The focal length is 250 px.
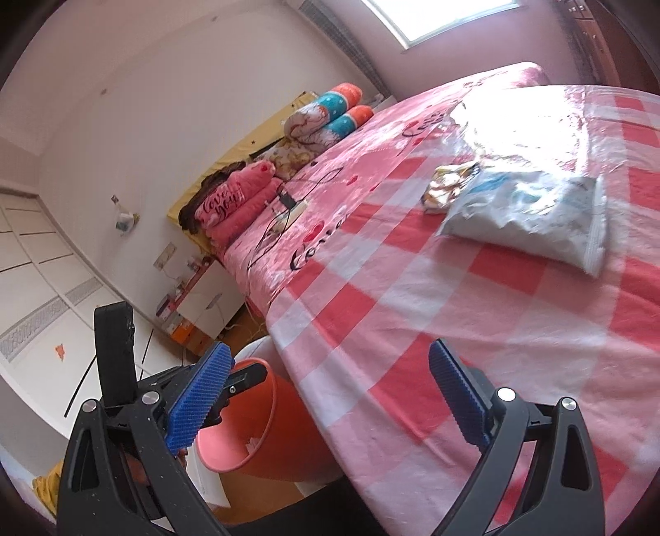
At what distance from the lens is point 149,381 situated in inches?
7.43

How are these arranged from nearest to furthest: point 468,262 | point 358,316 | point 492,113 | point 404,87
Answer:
point 468,262, point 358,316, point 492,113, point 404,87

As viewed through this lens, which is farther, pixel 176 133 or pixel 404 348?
pixel 176 133

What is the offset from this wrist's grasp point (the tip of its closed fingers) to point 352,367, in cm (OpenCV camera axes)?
(1.4, 3.6, 5.4)

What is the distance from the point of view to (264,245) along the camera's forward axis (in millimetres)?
980

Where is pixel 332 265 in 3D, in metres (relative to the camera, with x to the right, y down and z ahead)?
(0.000, -0.009, 0.307)

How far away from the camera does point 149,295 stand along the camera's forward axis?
182.6cm

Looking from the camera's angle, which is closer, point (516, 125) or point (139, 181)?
point (516, 125)

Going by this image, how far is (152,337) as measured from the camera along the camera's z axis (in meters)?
1.631

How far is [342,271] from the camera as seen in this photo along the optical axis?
282mm

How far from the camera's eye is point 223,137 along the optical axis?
1947mm

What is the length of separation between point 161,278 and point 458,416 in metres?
2.375

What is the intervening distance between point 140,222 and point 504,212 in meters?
2.391

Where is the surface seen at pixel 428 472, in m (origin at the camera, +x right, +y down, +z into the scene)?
(0.050, 0.104, 0.095)

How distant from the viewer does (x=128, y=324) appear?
0.144 metres

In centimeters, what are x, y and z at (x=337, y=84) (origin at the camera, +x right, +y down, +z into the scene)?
(5.4, -218.0, 235.4)

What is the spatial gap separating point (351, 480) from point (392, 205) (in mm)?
292

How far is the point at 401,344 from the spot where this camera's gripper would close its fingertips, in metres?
0.063

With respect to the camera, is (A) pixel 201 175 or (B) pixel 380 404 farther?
(A) pixel 201 175

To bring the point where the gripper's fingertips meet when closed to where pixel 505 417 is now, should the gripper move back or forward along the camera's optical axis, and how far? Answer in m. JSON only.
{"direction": "back", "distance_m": 0.077}

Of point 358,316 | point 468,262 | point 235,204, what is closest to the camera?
point 468,262

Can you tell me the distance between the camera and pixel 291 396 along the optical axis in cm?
34.0

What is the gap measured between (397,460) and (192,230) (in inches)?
74.12

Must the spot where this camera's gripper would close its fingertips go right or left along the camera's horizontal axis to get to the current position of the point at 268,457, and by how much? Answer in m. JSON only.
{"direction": "left", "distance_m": 0.087}

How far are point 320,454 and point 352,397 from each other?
0.276 meters

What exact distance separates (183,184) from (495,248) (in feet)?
7.662

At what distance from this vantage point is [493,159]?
0.738 feet
